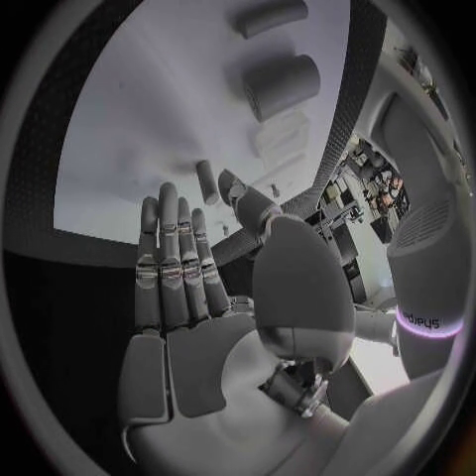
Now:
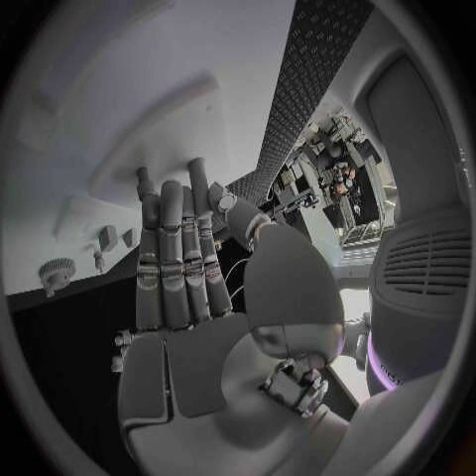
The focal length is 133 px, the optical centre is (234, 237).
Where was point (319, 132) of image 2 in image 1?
[360, 143]
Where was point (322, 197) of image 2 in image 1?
[369, 210]
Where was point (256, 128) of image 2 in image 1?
[314, 165]
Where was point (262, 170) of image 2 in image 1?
[314, 186]
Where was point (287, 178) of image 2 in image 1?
[332, 193]
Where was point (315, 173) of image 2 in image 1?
[360, 185]
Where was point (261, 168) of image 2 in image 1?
[314, 185]
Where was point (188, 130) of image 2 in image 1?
[291, 170]
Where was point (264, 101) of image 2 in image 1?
[318, 155]
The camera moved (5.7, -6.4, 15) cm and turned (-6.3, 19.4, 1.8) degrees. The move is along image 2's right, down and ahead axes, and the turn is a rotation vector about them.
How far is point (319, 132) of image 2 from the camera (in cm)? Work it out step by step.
In image 1: (360, 143)
Lens distortion: too large to triangulate
Depth: about 176.4 cm
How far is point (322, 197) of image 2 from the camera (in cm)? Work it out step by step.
In image 1: (369, 210)
Lens distortion: too large to triangulate
Depth: about 266.3 cm
